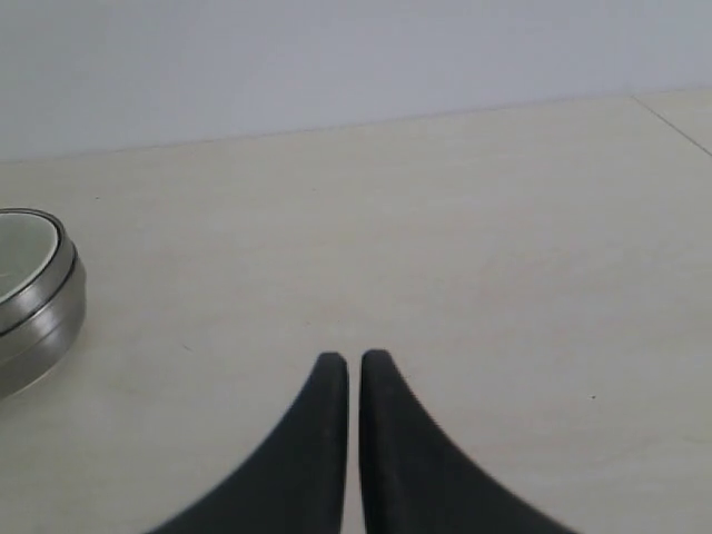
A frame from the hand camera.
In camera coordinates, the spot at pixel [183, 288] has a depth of 16.8 in.
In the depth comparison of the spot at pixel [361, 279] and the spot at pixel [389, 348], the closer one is the spot at pixel [389, 348].
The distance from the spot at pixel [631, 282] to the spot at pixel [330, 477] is 15.0 in.
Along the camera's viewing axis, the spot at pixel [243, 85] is 24.9 in out.
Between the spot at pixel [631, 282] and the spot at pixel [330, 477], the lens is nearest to the spot at pixel [330, 477].
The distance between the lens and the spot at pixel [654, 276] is 15.6 in.
